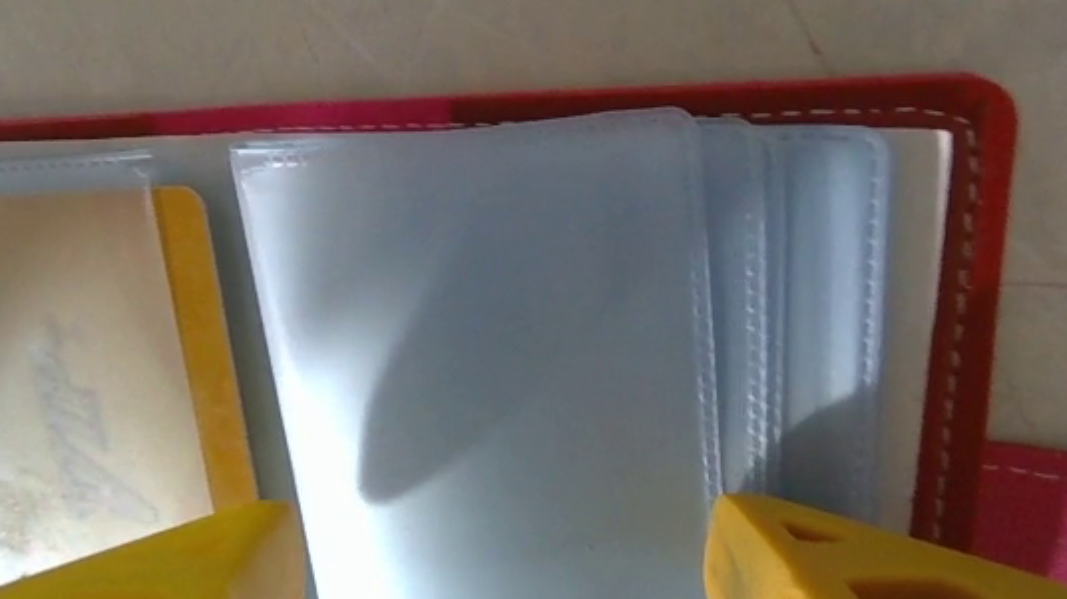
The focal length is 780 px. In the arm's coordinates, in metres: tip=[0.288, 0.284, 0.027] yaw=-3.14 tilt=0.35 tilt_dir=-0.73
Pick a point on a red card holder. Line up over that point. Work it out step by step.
Red card holder: at (962, 104)
Spot straight below the gripper: (513, 518)
Gap right in the picture ≈ 0.046 m
Gap up in the picture ≈ 0.050 m
Picture right, in the arm's axes = (cos(yaw), sin(yaw)) = (cos(-3.14), sin(-3.14)) = (-1.000, -0.002)
Picture up, in the arm's axes = (-sin(yaw), cos(yaw)) = (0.002, -1.000)
Move = gap right × picture right + gap up × picture up = 0.046 × (-1.000, -0.002) + 0.050 × (0.002, -1.000) = (-0.046, -0.050) m
Goal = tip + move = (0.288, 0.284) + (-0.046, -0.050) = (0.242, 0.234) m
Distance to move = √((-0.046)² + (-0.050)²) = 0.068 m
Lined up before moving (within 0.02 m)? 0.068 ≥ 0.02, so no
